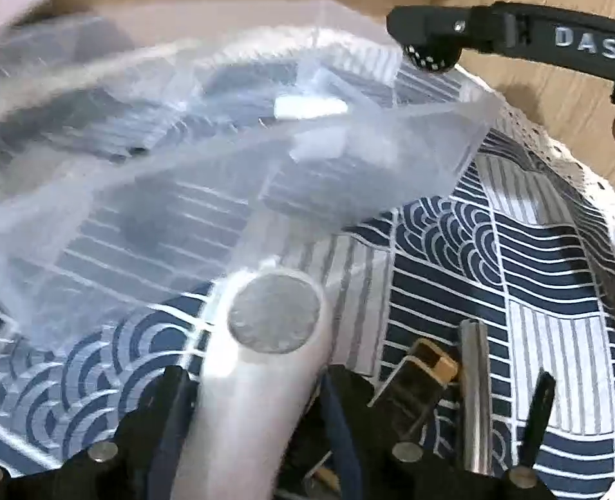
Question: What depth does the camera see pixel (x=295, y=493) at?
Answer: Approximately 11.8 cm.

Question: What depth does the camera see pixel (x=39, y=201) at?
Answer: Approximately 8.1 cm.

Question: What depth does the camera see pixel (x=103, y=116) at?
Answer: Approximately 22.6 cm.

Question: What depth does the camera see pixel (x=516, y=202) at?
Answer: Approximately 27.2 cm.

Question: What depth does the camera see pixel (x=400, y=84) at?
Answer: Approximately 24.6 cm.

Question: What depth does the camera see pixel (x=178, y=245) at?
Answer: Approximately 12.9 cm.

Question: What is the depth value of pixel (x=154, y=200)?
Answer: Approximately 10.5 cm.

Question: Let me check the distance from pixel (x=39, y=201) to pixel (x=178, y=245).
Answer: Approximately 5.4 cm.

